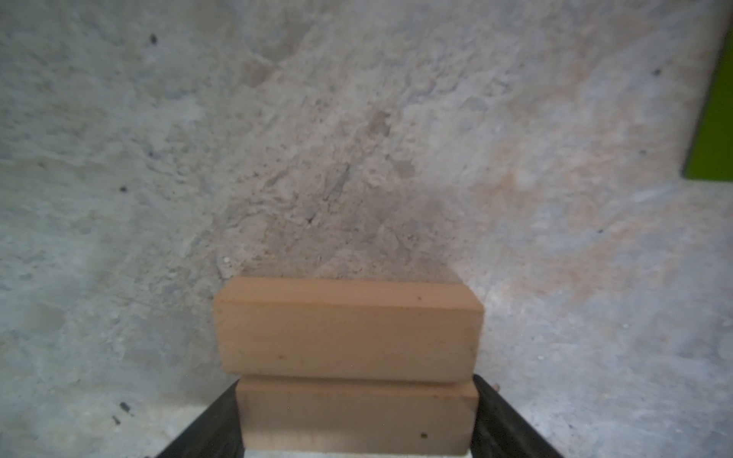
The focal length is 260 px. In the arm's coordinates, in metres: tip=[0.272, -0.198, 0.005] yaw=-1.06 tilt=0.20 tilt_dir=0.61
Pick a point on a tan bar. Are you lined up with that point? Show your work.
Tan bar: pixel (357, 420)
Where the gripper would land: (350, 392)
Gap right in the image ≈ 0.002 m
Gap up in the image ≈ 0.005 m (as if seen from straight overhead; perspective puts the point's pixel below the landing spot)
Image right, in the arm's axes = (cos(yaw), sin(yaw)) = (cos(-1.06), sin(-1.06)) = (0.489, -0.872)
Image up, in the arm's axes = (-sin(yaw), cos(yaw)) = (0.872, 0.489)
Move = gap right · image right + gap up · image up = 0.002 · (0.489, -0.872) + 0.005 · (0.872, 0.489) = (0.005, 0.001) m
New position = tip + move = (0.272, -0.198) + (0.005, 0.001) = (0.277, -0.197) m
Length of the move = √(0.005² + 0.001²) = 0.005 m
Lined up (within 0.02 m)? 0.005 < 0.02, so yes
